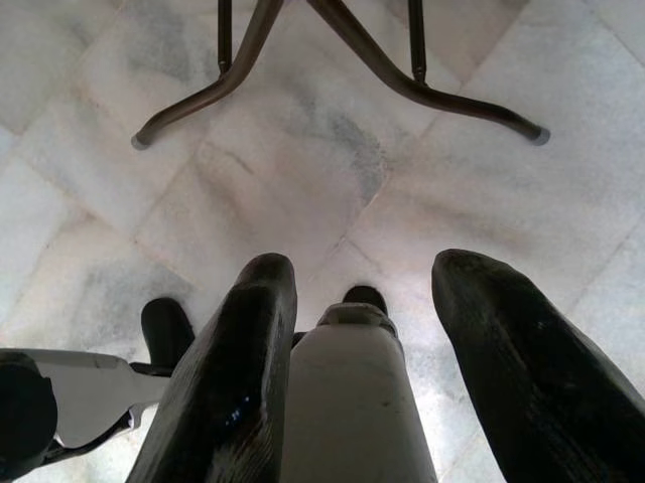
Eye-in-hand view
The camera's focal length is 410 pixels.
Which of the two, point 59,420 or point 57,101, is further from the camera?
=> Point 57,101, by depth.
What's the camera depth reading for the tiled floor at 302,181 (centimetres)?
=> Close to 64cm.
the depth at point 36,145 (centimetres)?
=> About 70cm.
